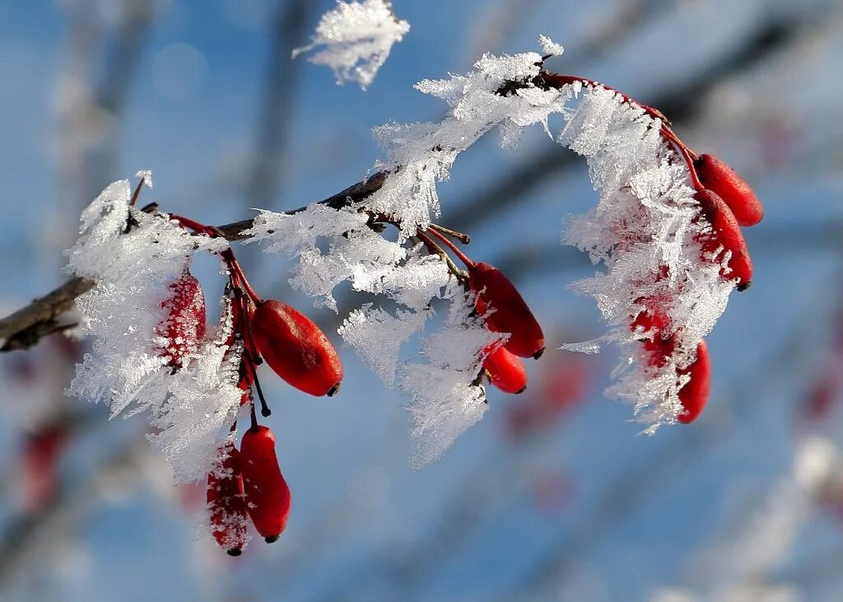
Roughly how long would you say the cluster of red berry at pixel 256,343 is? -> ~2.8 centimetres
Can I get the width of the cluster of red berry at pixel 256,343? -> ~1.5 centimetres
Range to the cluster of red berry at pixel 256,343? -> ~10.3 centimetres
